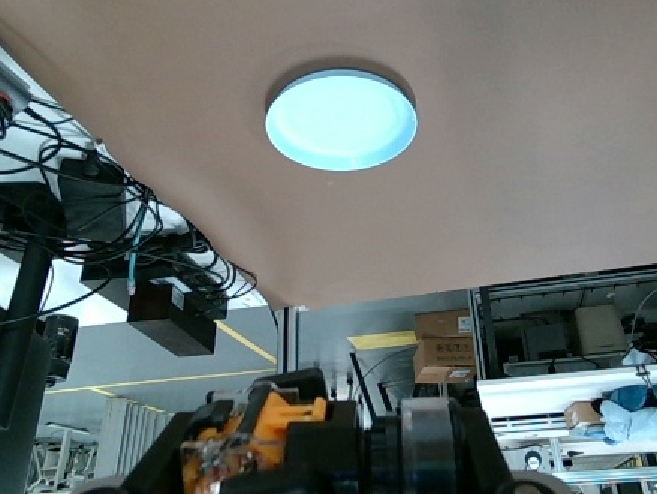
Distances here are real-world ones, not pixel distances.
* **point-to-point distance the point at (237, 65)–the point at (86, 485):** 579mm
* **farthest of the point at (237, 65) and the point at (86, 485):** the point at (237, 65)
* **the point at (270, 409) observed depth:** 150mm
